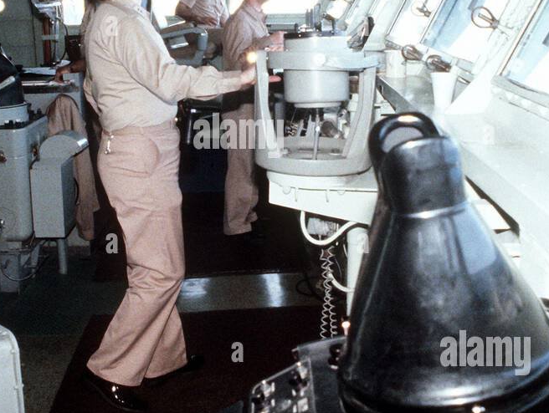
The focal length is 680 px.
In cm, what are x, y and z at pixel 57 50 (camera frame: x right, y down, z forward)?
(-271, -194, 823)

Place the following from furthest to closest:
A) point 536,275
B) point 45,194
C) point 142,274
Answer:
point 45,194
point 142,274
point 536,275

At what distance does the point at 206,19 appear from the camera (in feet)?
21.5

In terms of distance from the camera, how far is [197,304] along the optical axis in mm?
3921

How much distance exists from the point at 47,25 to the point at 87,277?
4804 mm

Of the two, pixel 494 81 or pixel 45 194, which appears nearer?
pixel 494 81

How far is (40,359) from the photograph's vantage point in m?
3.27

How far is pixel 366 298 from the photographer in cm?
81

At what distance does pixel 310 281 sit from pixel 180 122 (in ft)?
9.35

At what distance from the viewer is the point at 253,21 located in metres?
4.69

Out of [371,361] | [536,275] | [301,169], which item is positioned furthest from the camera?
[301,169]

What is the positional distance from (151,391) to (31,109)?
2.24 metres

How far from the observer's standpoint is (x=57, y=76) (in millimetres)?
4786

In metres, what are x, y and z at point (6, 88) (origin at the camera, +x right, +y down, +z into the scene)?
(-1.58, -0.70, 3.89)

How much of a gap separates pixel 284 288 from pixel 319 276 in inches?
10.7

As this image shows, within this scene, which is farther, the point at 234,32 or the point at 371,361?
the point at 234,32

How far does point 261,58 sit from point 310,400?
168 centimetres

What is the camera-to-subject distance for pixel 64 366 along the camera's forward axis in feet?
10.5

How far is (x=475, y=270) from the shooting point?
761 mm

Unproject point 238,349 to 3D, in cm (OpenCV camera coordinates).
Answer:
(-18, 70, 335)

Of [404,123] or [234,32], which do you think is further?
[234,32]

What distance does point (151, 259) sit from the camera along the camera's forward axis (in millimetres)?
2761

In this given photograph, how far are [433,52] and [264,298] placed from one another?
1.67 metres
